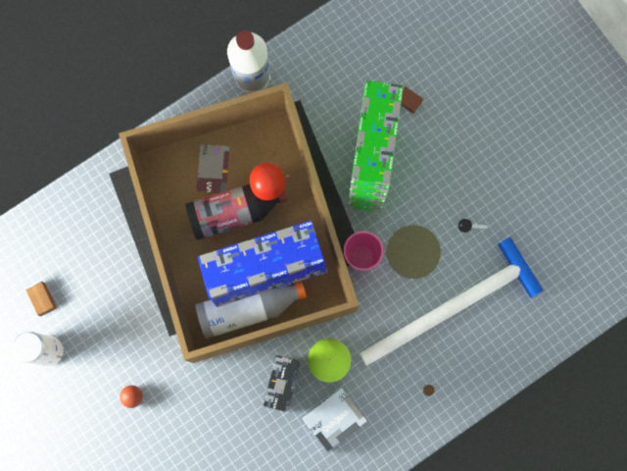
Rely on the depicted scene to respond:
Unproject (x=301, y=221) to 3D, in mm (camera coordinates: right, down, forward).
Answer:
(-22, -25, 1831)

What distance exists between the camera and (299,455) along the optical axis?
5.797 ft

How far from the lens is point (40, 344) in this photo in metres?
1.667

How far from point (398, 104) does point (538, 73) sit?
15.09 inches

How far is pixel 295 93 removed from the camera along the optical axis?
6.147 feet

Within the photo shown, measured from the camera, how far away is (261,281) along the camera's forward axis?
1.682 m

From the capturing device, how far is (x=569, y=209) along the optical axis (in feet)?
6.021

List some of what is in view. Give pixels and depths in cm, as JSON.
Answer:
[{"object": "can", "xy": [37, 348], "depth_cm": 166.6}, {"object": "block", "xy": [410, 100], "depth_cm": 185.3}]

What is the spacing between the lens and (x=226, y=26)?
113.48 inches

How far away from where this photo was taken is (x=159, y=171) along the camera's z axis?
1848mm

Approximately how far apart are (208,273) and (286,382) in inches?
8.94

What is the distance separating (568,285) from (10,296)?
988 mm

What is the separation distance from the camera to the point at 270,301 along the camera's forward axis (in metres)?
1.747

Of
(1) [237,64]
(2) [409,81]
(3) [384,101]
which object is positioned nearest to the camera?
(3) [384,101]

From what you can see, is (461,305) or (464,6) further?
(464,6)

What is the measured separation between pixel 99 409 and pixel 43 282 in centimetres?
24.4

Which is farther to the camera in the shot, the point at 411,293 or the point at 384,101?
the point at 411,293

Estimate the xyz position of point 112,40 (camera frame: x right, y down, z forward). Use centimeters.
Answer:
(-56.5, -54.6, 287.8)
